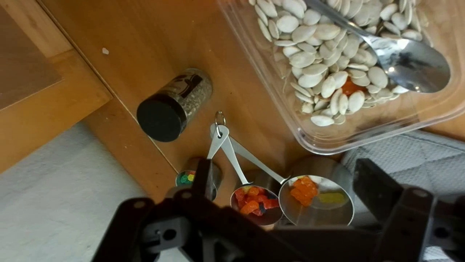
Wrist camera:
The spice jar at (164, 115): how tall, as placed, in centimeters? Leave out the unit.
8.9

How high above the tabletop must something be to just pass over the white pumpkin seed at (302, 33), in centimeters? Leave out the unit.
4.5

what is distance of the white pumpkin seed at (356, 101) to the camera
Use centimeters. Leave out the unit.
23.0

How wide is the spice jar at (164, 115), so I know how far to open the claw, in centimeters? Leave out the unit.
4.1

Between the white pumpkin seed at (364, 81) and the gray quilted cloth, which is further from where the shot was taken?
gray quilted cloth

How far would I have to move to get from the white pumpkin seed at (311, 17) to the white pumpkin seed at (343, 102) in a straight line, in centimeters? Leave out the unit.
7.6

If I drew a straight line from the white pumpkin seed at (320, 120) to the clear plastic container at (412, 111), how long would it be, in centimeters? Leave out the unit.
9.7

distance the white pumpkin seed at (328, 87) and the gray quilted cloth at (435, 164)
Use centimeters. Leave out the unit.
16.1

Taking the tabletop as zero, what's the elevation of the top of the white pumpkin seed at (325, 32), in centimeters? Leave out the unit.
4.2

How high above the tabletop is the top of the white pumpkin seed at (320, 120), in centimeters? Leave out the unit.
4.8

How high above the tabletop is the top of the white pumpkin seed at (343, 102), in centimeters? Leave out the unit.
4.9

